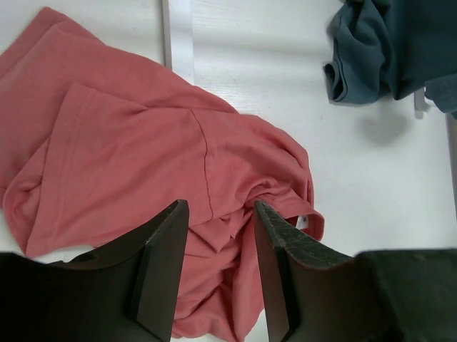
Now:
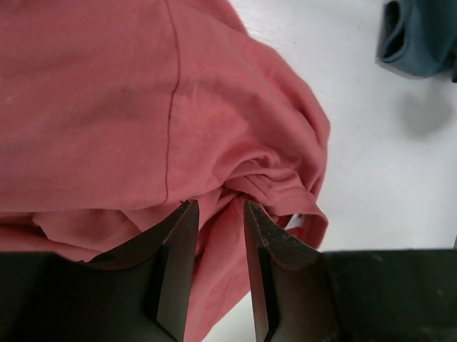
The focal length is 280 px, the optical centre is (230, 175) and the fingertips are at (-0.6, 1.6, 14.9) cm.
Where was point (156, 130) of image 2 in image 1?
[199, 178]
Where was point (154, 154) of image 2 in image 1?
[201, 191]
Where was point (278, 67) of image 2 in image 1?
[260, 125]
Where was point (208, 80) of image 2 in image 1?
[222, 145]
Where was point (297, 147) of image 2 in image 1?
[287, 172]
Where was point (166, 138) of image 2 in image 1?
[205, 182]
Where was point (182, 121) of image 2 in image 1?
[212, 170]
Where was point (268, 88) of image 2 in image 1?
[257, 140]
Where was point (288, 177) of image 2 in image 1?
[286, 192]
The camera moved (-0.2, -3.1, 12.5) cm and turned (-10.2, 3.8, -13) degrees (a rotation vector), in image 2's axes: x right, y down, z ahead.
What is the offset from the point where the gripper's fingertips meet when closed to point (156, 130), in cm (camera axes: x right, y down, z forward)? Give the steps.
Match in image 1: (199, 178)
Lens distortion: small
With the camera's turn undone = (199, 178) rotated by (10.2, -3.8, 13) degrees = (185, 118)
Shift in x = 185 − 156 = 29 px
Pixels from centre = 185 − 230 = -45 px
Depth = (focal length × move right − pixels from centre × move ahead) ÷ shift = (280 × (-0.2) − (-45) × 12.5) ÷ 29 = (-56 − (-562.5)) ÷ 29 = 506.5 ÷ 29 = 17.5 cm
Right of the camera = (x − centre x) × depth ÷ focal length = (156 − 230) × 17.5 ÷ 280 = -4.6 cm
Down from the camera = (y − centre y) × depth ÷ focal length = (130 − 175) × 17.5 ÷ 280 = -2.8 cm
Offset = (right, down, depth) − fingertips = (-4.6, -2.8, 17.5) − (-0.6, 1.6, 14.9) = (-4.0, -4.4, 2.6) cm
Between the fingers? no
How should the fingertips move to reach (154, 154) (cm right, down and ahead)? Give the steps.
Match in image 1: (201, 191)
Lens distortion: small
With the camera's turn undone = (201, 191) rotated by (10.2, -3.8, 13) degrees = (185, 132)
Shift in x = 185 − 154 = 31 px
Pixels from centre = 185 − 230 = -45 px
Depth = (focal length × move right − pixels from centre × move ahead) ÷ shift = (280 × (-0.2) − (-45) × 12.5) ÷ 31 = (-56 − (-562.5)) ÷ 31 = 506.5 ÷ 31 = 16.3 cm
Right of the camera = (x − centre x) × depth ÷ focal length = (154 − 230) × 16.3 ÷ 280 = -4.4 cm
Down from the camera = (y − centre y) × depth ÷ focal length = (154 − 175) × 16.3 ÷ 280 = -1.2 cm
Offset = (right, down, depth) − fingertips = (-4.4, -1.2, 16.3) − (-0.6, 1.6, 14.9) = (-3.8, -2.8, 1.4) cm
Between the fingers? no
